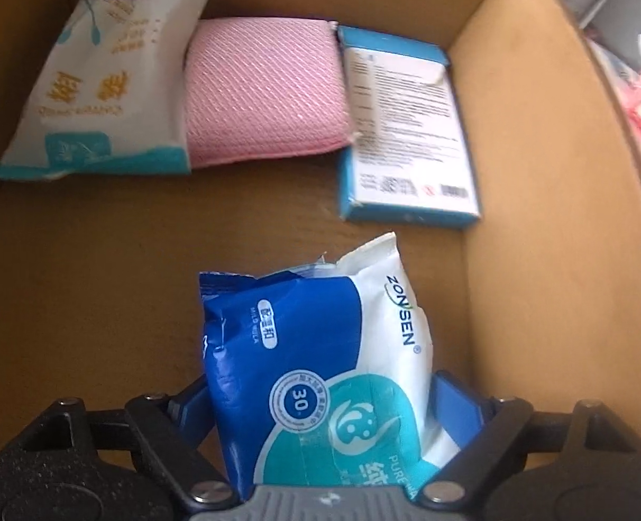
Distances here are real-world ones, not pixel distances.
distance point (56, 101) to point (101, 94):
25 mm.
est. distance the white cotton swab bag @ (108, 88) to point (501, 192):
189 mm.
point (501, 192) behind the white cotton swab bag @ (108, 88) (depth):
23 mm.
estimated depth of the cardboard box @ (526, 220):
154 mm.
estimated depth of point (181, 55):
167 mm.
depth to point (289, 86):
171 mm.
